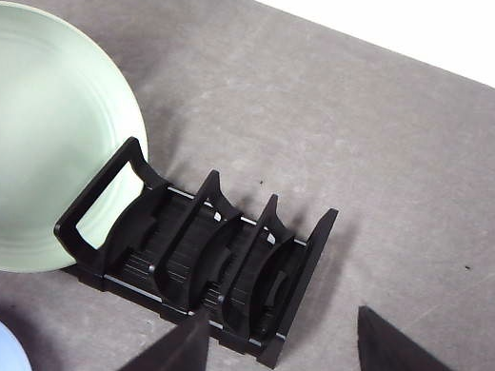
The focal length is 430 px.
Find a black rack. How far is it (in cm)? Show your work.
Position in the image: (164, 270)
Edges: (78, 196), (305, 289)
Size in the image = sqrt((305 - 78)^2 + (289 - 196)^2) = 245 px
True size: about 18.5 cm
Depth = focal length * true size / size in the image = 430 * 18.5 / 245 = 32.5 cm
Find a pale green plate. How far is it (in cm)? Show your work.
Position in the image: (56, 108)
Edges: (58, 18), (58, 267)
Size in the image = 267 - 18 = 249 px
True size: about 19.2 cm
Depth = focal length * true size / size in the image = 430 * 19.2 / 249 = 33.2 cm
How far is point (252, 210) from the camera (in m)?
0.431
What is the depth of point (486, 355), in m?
0.379
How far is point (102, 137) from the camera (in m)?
0.397
